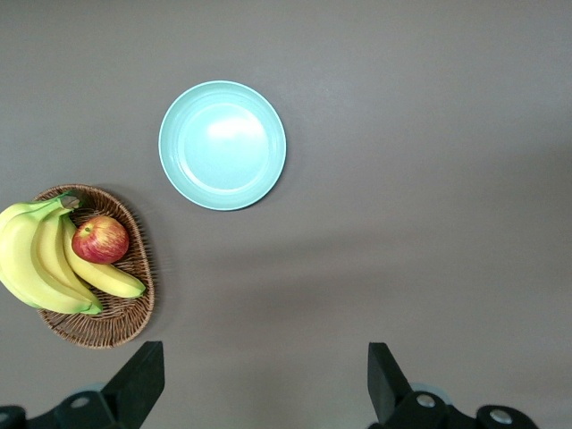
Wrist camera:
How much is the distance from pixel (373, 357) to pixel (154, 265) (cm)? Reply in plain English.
Measured point to point, pixel (373, 357) and pixel (154, 265) are 52.3 centimeters apart.
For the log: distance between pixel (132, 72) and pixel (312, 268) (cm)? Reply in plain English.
The actual distance between pixel (132, 72) and pixel (312, 268) is close to 42.8 centimeters.
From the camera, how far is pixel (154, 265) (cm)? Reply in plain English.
The z-distance from the camera to pixel (154, 265) is 59.0 centimeters.
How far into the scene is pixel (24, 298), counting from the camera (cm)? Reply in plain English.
Pixel (24, 298) appears at a camera distance of 49.8 centimeters.
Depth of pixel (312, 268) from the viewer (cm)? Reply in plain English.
From where the picture was taken, pixel (312, 268) is about 58.7 centimeters away.
